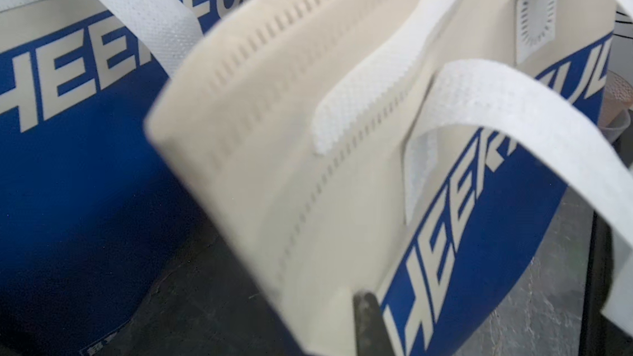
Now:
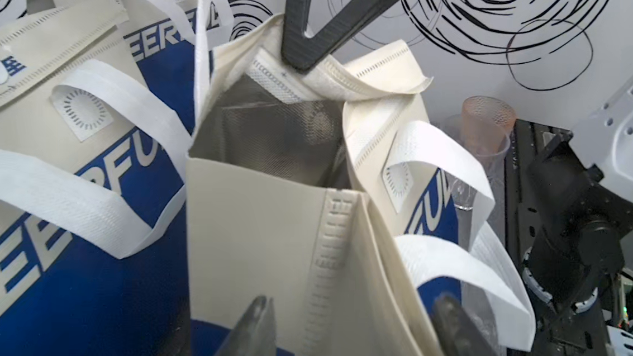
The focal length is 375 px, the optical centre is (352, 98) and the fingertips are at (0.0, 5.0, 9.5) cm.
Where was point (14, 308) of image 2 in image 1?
[63, 116]
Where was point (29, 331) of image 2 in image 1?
[75, 147]
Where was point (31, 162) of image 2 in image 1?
out of view
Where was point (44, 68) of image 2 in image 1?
out of view
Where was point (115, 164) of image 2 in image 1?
[193, 3]
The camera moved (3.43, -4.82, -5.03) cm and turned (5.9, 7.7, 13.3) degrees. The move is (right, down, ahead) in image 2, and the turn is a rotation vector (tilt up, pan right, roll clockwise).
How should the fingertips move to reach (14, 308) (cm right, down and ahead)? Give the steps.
Match in image 1: (63, 116)
Lens distortion: small, but non-square pixels can throw off triangulation
Estimated depth ≈ 19.1 cm
Right of the camera ≈ -17.2 cm
Down from the camera ≈ 10.0 cm
From the fingertips = (right, down, depth) - fingertips = (-17.2, 10.0, 19.1) - (0.0, 5.0, 9.5) = (-17.2, 5.0, 9.6) cm
Between the fingers? no
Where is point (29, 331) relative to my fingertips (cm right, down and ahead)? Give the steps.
Match in image 1: (75, 147)
Lens distortion: small, but non-square pixels can throw off triangulation
Estimated depth ≈ 19.7 cm
Right of the camera ≈ -17.0 cm
Down from the camera ≈ 11.5 cm
From the fingertips = (right, down, depth) - fingertips = (-17.0, 11.5, 19.7) - (0.0, 5.0, 9.5) = (-17.0, 6.5, 10.2) cm
Between the fingers? no
